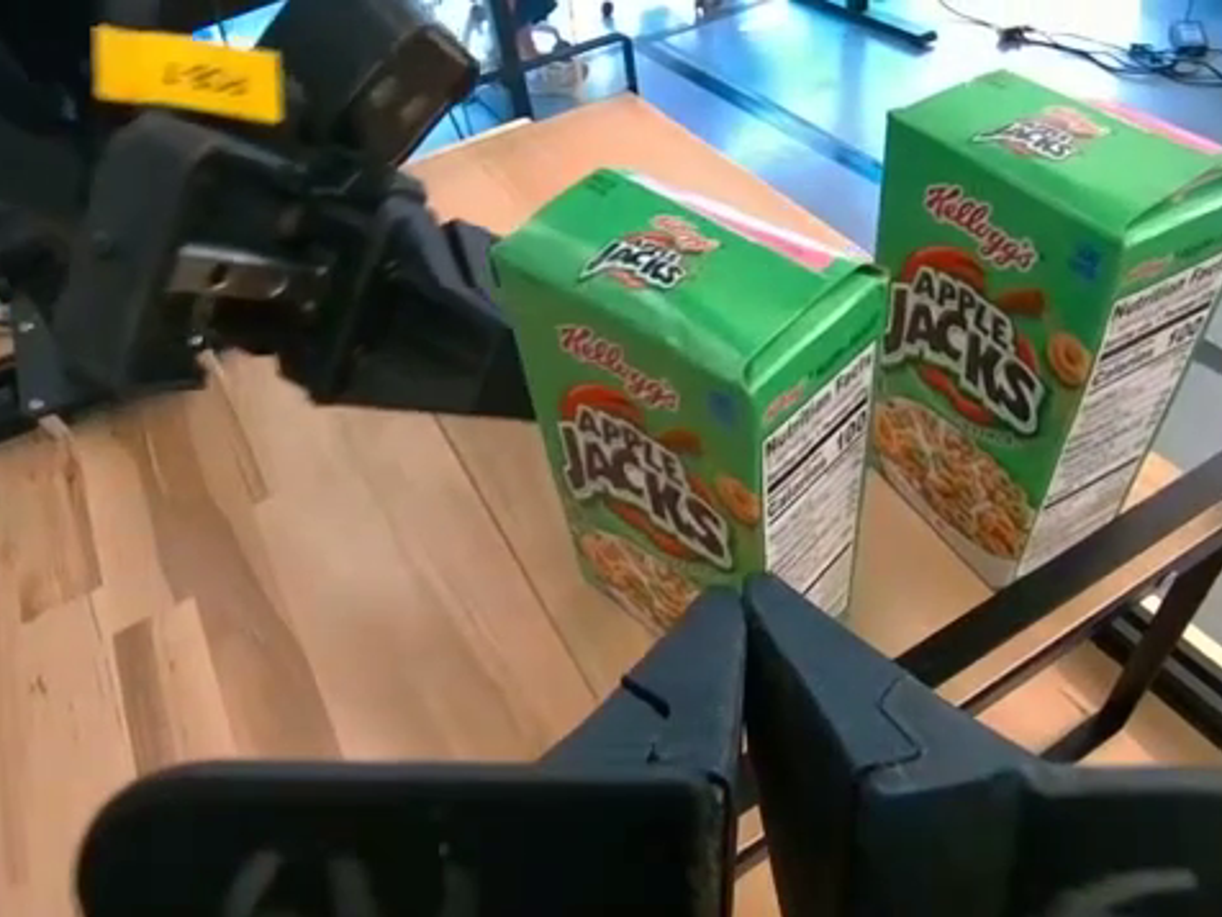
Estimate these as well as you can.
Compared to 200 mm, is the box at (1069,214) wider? No.
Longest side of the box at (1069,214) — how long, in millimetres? I'd put the box at (1069,214) at 119 mm.
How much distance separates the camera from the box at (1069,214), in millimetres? It's 166 mm away.
